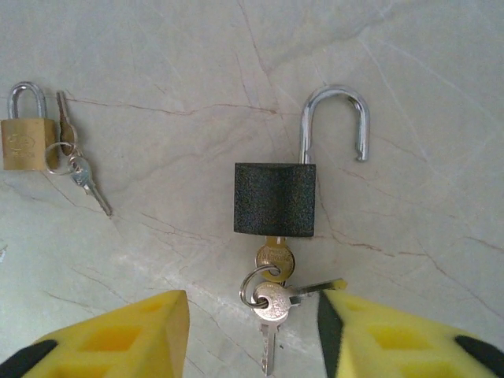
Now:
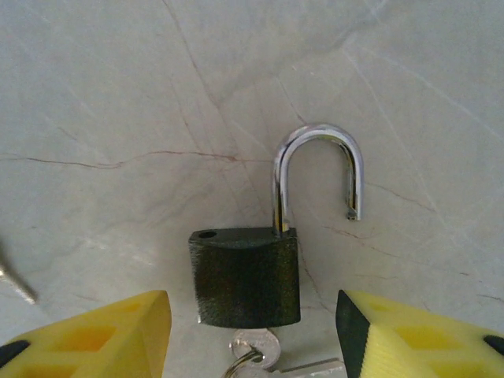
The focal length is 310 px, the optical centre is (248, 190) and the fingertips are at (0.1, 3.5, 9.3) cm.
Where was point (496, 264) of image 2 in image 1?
[480, 211]
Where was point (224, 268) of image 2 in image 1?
[259, 183]
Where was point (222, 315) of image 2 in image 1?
[253, 223]
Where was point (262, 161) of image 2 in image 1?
[295, 115]
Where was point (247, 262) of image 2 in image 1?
[276, 179]
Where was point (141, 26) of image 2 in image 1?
[221, 19]
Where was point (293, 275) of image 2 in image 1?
[310, 195]
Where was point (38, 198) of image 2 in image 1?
[129, 135]
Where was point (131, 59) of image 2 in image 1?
[212, 40]
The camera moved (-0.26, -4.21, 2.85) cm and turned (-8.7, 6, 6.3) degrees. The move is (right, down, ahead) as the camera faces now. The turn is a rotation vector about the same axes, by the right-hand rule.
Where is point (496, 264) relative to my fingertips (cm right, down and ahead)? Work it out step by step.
Match in image 1: (480, 211)
Lens distortion: small
With the camera's turn undone = (480, 211) rotated by (8.7, -6, -6.3) degrees = (433, 142)
Disparity in y = 142 - 264 = -122 px
Pixels from centre = 142 - 190 = -48 px
Depth = (focal length * move down - pixels from centre * move ahead) / disparity = (310 * (-4.21) - (-48) * 2.85) / (-122) = (-1305.1 - (-136.8)) / (-122) = -1168.3 / (-122) = 9.6 cm
Right of the camera = (x - centre x) * depth / focal length = (496 - 248) * 9.6 / 310 = 7.7 cm
Down from the camera = (y - centre y) * depth / focal length = (264 - 190) * 9.6 / 310 = 2.3 cm
From the fingertips = (right, down, depth) - fingertips = (7.7, 2.3, 9.6) - (0.1, 3.5, 9.3) = (7.6, -1.2, 0.3) cm
Between the fingers? no
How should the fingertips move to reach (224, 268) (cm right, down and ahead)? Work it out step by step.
Match in image 1: (259, 183)
Lens distortion: small
With the camera's turn undone = (259, 183) rotated by (8.7, -6, -6.3) degrees = (223, 136)
Disparity in y = 136 - 268 = -132 px
Pixels from centre = 136 - 190 = -54 px
Depth = (focal length * move down - pixels from centre * move ahead) / disparity = (310 * (-4.21) - (-54) * 2.85) / (-132) = (-1305.1 - (-153.9)) / (-132) = -1151.2 / (-132) = 8.7 cm
Right of the camera = (x - centre x) * depth / focal length = (224 - 248) * 8.7 / 310 = -0.7 cm
Down from the camera = (y - centre y) * depth / focal length = (268 - 190) * 8.7 / 310 = 2.2 cm
From the fingertips = (right, down, depth) - fingertips = (-0.7, 2.2, 8.7) - (0.1, 3.5, 9.3) = (-0.8, -1.3, -0.6) cm
Between the fingers? maybe
